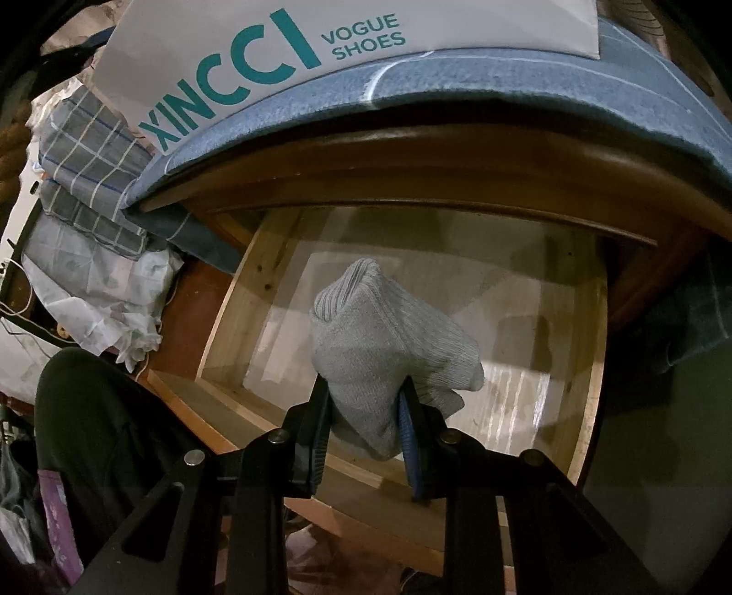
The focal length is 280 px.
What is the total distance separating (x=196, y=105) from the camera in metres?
0.118

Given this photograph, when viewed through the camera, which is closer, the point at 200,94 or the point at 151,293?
the point at 200,94

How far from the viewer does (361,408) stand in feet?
0.347

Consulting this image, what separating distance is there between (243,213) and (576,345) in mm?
376

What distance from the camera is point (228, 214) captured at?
0.286 metres

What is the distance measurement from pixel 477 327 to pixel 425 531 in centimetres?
18.6

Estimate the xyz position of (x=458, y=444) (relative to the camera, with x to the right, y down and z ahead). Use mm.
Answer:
(27, 38, 71)

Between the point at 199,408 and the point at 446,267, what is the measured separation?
270 mm

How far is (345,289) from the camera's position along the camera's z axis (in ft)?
0.358

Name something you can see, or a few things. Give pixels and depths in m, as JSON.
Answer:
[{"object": "open wooden drawer", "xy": [525, 365], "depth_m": 0.220}]

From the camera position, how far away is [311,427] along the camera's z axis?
79 mm

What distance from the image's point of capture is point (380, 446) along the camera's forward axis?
0.367 feet

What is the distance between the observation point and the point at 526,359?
221 mm

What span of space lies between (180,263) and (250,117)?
3.568 feet

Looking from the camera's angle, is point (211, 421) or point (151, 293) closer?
point (211, 421)

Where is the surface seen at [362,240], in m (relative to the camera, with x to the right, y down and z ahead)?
(-0.003, -0.086, 0.338)

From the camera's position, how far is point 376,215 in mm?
345
